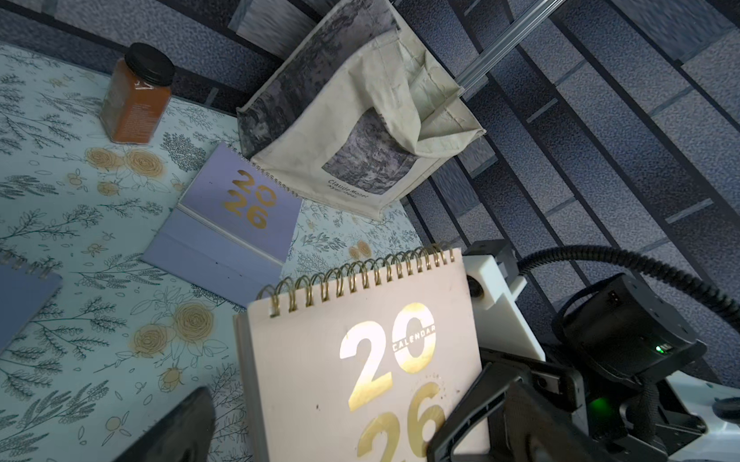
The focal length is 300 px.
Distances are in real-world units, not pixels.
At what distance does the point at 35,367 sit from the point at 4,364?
1.6 cm

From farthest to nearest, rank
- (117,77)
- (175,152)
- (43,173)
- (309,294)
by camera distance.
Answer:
(175,152) → (117,77) → (43,173) → (309,294)

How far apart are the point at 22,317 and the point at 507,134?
2.912 feet

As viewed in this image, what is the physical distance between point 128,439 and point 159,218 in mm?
206

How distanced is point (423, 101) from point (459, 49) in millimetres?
246

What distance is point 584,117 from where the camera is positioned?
69.8 centimetres

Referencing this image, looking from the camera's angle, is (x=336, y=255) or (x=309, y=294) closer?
(x=309, y=294)

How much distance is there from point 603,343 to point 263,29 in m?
0.566

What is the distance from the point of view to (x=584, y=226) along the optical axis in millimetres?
699

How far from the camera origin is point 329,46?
17.81 inches

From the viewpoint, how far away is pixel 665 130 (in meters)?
0.624

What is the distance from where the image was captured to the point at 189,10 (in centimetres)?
39.5

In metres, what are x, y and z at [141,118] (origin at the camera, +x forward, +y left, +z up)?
(0.329, 0.261, 0.121)

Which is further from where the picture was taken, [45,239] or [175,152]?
[175,152]

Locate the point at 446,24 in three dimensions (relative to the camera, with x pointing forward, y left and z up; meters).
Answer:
(0.655, -0.165, 0.421)

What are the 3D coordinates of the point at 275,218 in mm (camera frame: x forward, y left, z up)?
(452, 146, 19)

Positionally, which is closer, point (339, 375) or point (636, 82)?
point (339, 375)

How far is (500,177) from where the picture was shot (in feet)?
2.612

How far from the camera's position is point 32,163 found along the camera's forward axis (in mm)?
271

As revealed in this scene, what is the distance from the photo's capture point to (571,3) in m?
0.711

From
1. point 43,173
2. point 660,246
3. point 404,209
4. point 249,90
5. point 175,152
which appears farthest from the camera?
point 404,209

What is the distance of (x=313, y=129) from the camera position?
445 millimetres

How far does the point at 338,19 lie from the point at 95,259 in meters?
0.414
